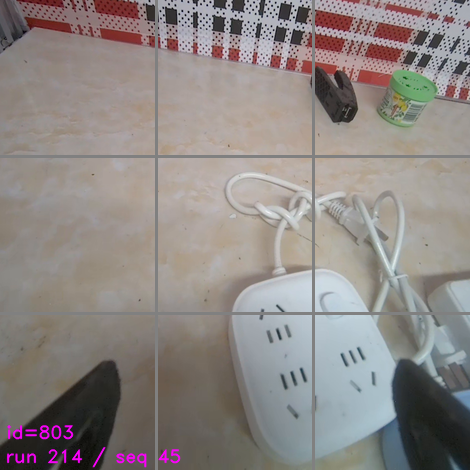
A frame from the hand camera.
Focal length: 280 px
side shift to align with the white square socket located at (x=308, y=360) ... right 1.3 inches
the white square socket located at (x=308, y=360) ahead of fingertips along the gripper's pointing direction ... 2.2 inches
